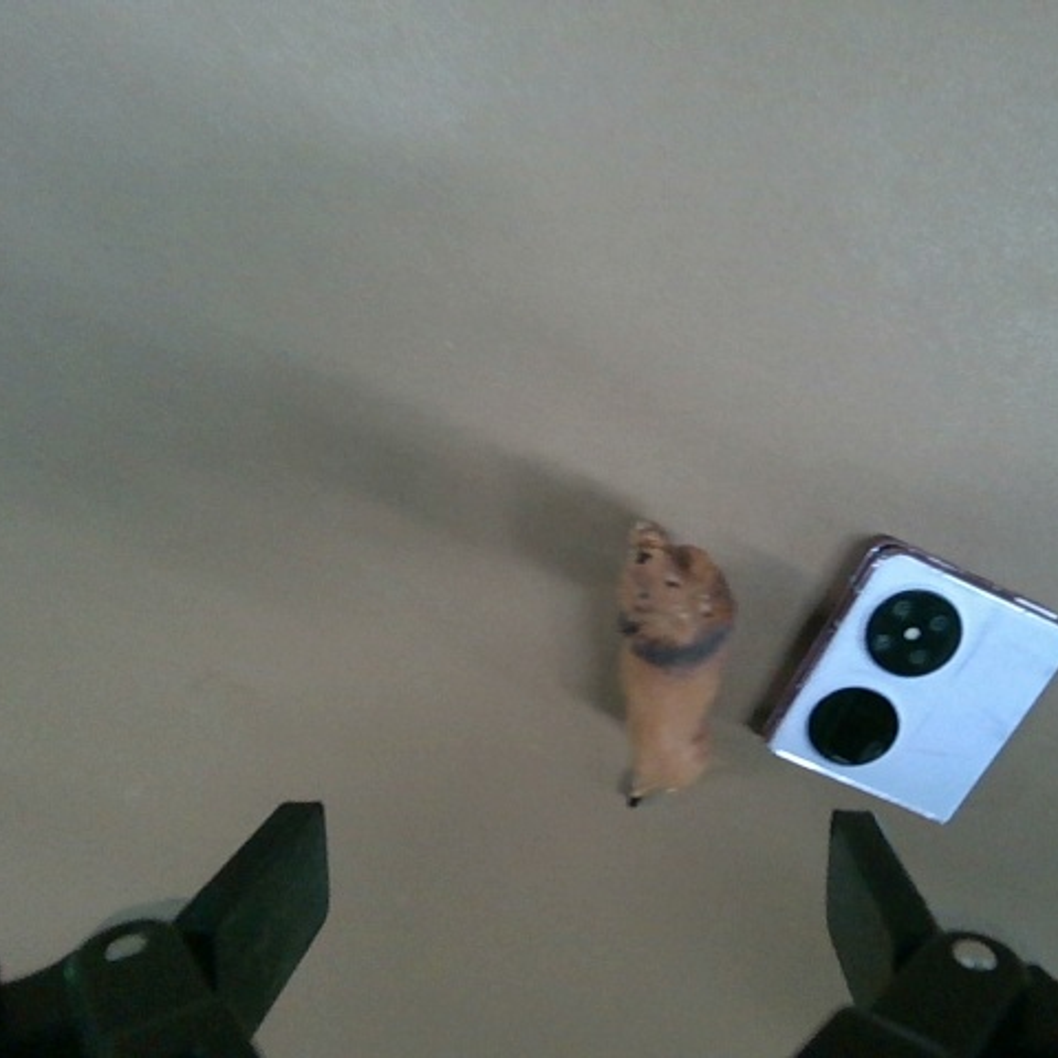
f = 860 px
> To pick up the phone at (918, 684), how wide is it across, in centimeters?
7.2cm
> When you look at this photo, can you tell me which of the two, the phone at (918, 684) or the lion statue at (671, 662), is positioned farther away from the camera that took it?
the phone
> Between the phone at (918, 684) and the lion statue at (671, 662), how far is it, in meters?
0.096m
